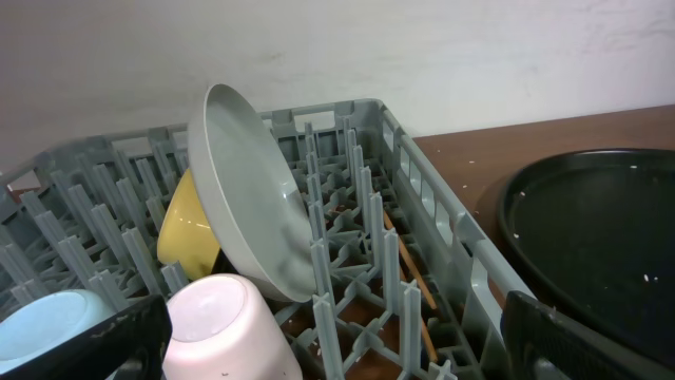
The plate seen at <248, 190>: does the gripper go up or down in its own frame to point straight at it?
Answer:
To aim directly at the plate seen at <248, 190>, the end effector must shift, in its own frame, down.
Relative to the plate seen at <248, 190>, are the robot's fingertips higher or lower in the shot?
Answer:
The robot's fingertips are lower in the shot.
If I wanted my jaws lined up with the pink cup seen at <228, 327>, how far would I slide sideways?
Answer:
Seen from the wrist camera, the pink cup seen at <228, 327> is offset from the fingertips by 5.8 cm left.
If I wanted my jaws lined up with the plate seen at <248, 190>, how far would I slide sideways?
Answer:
Seen from the wrist camera, the plate seen at <248, 190> is offset from the fingertips by 8.2 cm left.
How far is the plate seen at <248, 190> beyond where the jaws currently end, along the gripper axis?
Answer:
The axial distance from the jaws to the plate seen at <248, 190> is 21.1 cm.
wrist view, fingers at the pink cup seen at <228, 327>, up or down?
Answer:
As shown by the wrist cam, the gripper reaches the pink cup seen at <228, 327> in aim by moving down.
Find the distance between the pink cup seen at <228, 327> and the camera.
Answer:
The camera is separated from the pink cup seen at <228, 327> by 18.3 cm.
